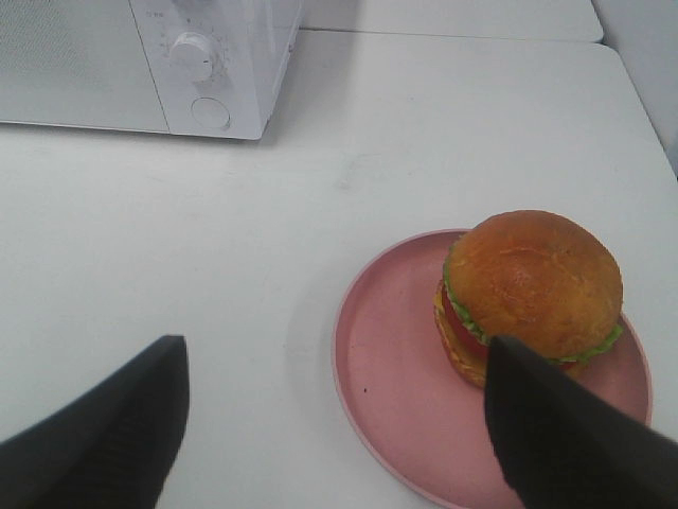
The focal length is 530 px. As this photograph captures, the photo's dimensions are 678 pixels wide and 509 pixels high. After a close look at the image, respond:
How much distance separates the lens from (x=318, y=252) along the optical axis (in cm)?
45.1

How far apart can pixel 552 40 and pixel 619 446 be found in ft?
2.282

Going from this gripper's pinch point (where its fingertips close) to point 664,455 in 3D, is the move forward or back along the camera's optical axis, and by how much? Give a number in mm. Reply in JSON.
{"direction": "back", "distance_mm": 47}

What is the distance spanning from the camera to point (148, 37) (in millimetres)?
451

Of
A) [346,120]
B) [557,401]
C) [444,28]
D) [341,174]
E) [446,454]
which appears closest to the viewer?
[557,401]

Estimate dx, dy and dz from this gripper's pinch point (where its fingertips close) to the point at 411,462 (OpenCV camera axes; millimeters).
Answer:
(45, 111, 213)

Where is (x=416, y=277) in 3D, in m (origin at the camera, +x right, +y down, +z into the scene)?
(0.063, 0.034, 0.427)

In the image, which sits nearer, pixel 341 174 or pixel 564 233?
pixel 564 233

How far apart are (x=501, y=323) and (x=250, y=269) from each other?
0.221 m

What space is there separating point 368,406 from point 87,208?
0.312 m

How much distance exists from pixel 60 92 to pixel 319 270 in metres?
0.304

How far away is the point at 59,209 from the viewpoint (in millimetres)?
484

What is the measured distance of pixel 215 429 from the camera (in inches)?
13.95

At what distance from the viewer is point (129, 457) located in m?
0.087

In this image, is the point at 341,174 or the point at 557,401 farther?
the point at 341,174

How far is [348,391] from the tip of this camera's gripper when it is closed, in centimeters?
24.9

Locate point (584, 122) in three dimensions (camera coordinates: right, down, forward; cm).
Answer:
(26.1, -11.9, 56.8)

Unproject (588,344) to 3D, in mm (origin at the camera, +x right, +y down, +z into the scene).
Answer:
(135, 59, 290)

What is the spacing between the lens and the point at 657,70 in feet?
1.875

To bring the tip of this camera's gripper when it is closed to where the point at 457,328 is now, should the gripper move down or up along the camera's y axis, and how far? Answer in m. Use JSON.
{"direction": "down", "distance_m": 0.028}

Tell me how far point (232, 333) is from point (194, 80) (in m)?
0.220

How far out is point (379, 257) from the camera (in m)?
0.409

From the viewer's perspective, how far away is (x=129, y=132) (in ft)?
1.816

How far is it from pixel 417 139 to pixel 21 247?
0.380 meters

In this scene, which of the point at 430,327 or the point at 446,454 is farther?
the point at 430,327

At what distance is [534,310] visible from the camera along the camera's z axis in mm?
285

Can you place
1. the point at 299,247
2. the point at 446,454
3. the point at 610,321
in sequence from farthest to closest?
the point at 299,247, the point at 446,454, the point at 610,321
